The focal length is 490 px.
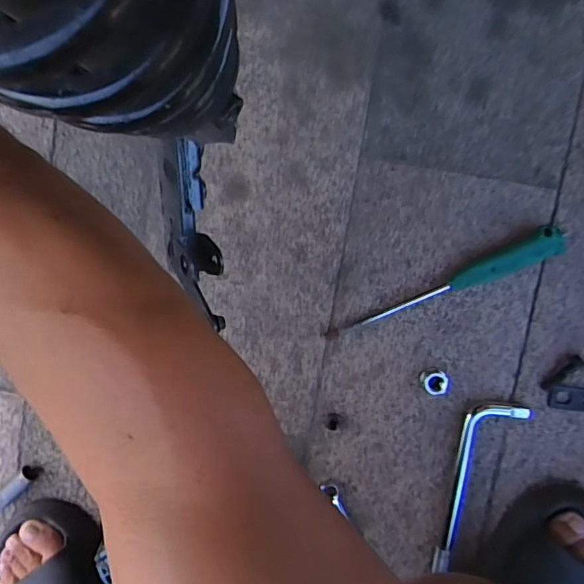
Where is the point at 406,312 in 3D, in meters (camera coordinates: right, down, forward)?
(0.119, 0.022, 0.507)

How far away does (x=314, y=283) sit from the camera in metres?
0.500

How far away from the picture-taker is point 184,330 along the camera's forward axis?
0.172 metres

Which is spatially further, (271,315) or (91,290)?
(271,315)

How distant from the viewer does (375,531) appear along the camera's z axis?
1.737ft

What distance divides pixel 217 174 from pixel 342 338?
0.209 meters

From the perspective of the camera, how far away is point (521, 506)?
1.728ft

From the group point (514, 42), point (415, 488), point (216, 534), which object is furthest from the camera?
point (415, 488)

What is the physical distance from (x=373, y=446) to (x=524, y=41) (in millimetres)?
432

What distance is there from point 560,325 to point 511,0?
32.4 cm

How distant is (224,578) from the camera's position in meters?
0.145

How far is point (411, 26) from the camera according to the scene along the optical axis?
18.37 inches

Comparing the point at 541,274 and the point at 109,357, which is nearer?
the point at 109,357

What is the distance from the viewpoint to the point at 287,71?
47.3 cm

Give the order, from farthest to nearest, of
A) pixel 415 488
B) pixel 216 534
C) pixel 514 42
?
pixel 415 488 > pixel 514 42 > pixel 216 534

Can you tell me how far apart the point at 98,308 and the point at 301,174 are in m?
0.348

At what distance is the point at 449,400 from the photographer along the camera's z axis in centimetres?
51.9

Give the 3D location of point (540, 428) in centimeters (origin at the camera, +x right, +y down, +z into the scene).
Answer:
(26.8, 14.7, 52.6)

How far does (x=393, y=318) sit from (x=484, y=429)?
0.507ft

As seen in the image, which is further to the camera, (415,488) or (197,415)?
(415,488)

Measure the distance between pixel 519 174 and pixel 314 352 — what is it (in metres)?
0.270

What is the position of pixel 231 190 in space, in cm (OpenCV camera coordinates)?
(-6.0, -10.3, 49.1)

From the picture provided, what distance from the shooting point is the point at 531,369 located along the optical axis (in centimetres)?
51.5
